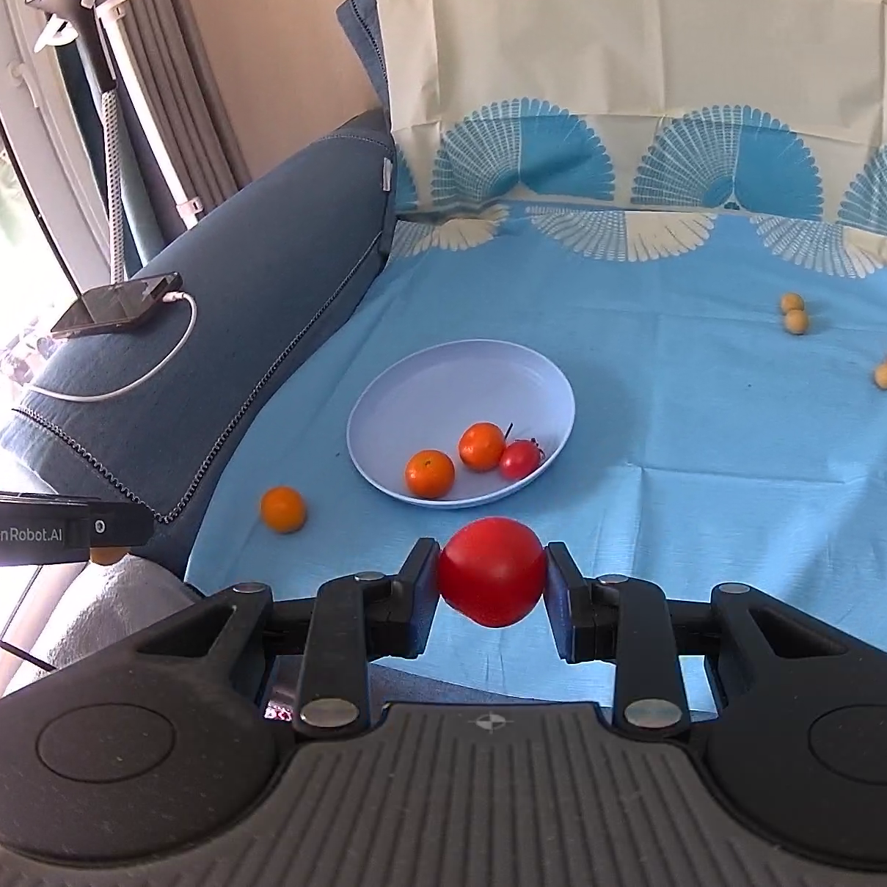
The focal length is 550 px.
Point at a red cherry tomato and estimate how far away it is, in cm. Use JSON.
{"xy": [492, 567], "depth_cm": 12.4}
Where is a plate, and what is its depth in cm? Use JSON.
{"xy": [431, 395], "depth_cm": 51.1}
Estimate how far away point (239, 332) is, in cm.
49.1
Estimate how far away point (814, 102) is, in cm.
53.8
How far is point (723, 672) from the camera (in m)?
0.078
